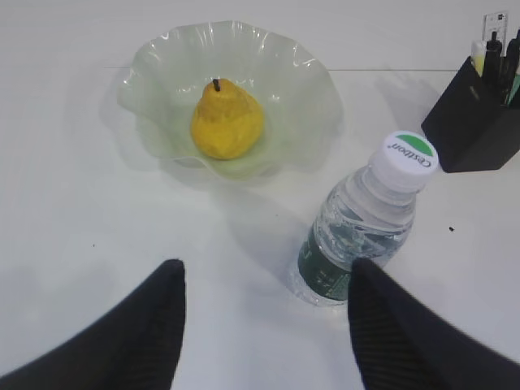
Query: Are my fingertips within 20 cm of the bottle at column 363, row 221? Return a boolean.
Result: true
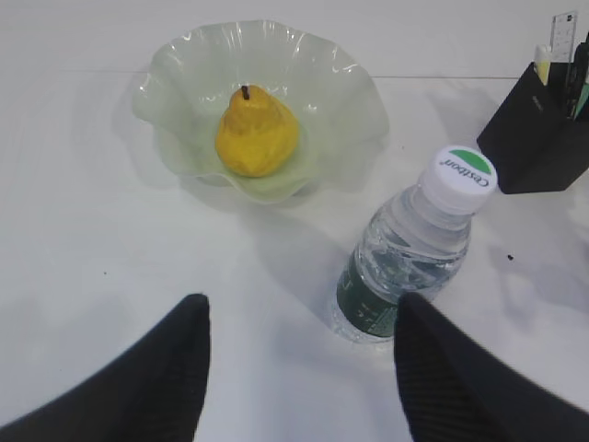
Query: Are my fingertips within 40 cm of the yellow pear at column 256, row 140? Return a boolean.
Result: true
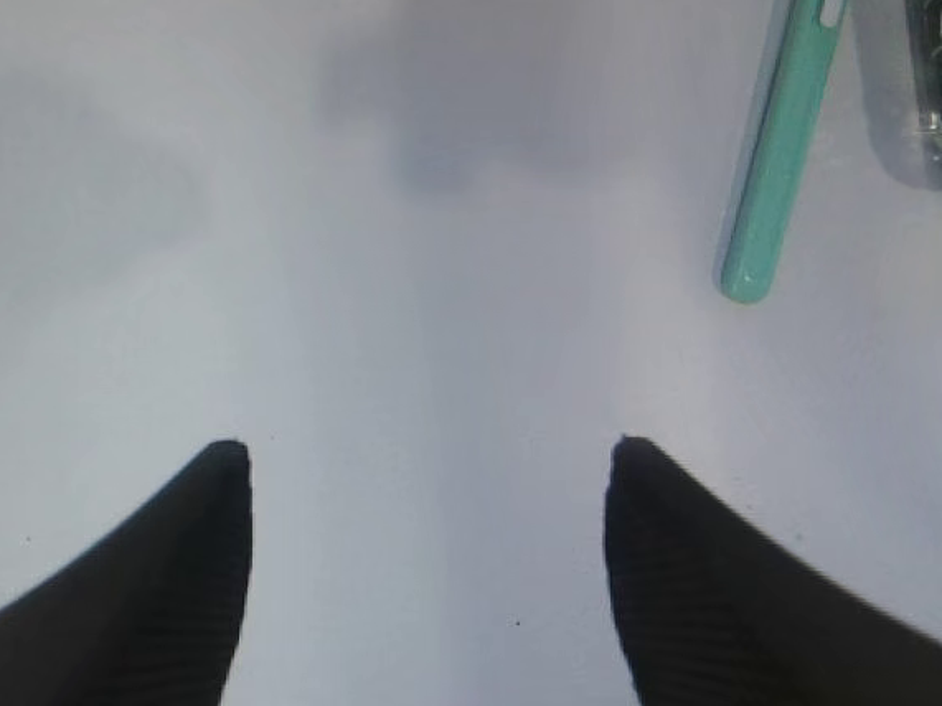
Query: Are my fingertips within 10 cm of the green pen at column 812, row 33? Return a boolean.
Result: false
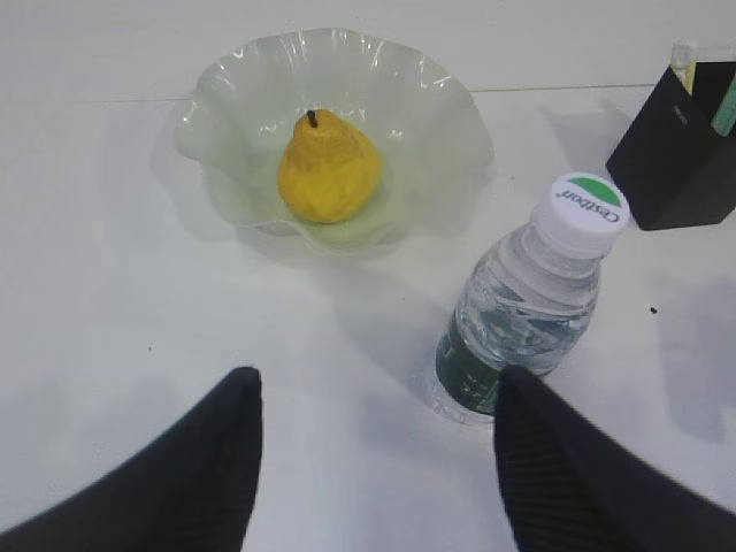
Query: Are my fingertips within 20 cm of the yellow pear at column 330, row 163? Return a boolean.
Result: false
